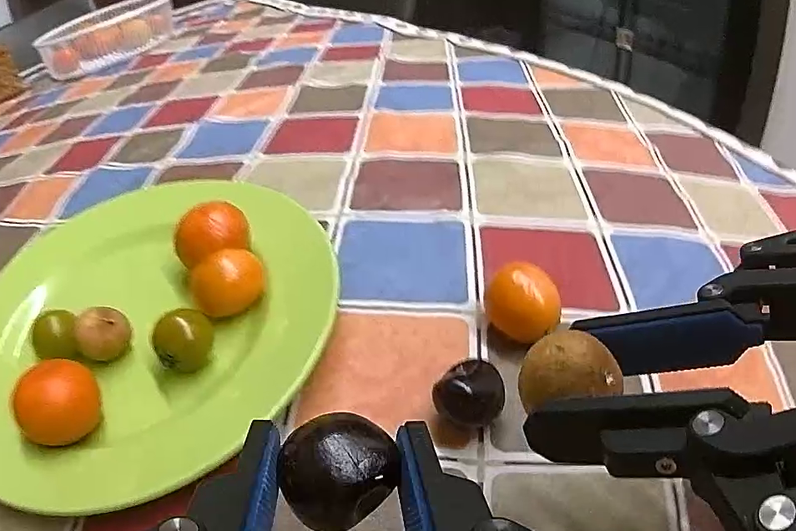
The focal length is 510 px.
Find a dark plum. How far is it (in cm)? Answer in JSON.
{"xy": [340, 471], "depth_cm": 10.9}
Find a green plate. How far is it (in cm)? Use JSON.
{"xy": [143, 473], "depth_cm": 16.9}
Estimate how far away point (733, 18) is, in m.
0.771
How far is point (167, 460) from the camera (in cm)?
17.3
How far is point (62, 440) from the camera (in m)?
0.180
